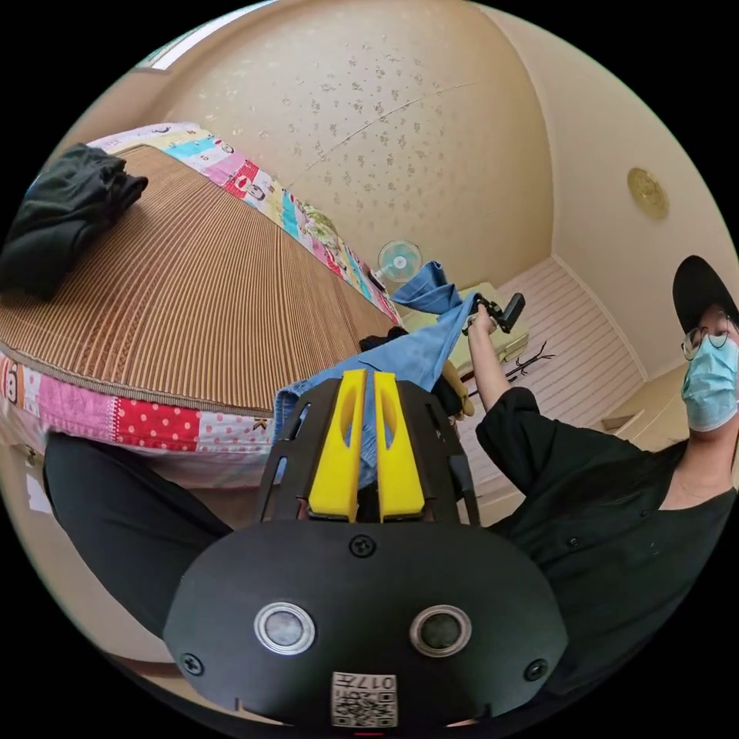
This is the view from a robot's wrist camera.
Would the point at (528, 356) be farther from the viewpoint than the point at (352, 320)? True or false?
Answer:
True.
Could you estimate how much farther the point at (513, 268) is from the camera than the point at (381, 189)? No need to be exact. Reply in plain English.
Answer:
Around 99 centimetres deeper.
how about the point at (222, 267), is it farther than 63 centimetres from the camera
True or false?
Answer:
False.
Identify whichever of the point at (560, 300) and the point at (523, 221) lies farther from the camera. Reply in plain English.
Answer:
The point at (560, 300), by depth.
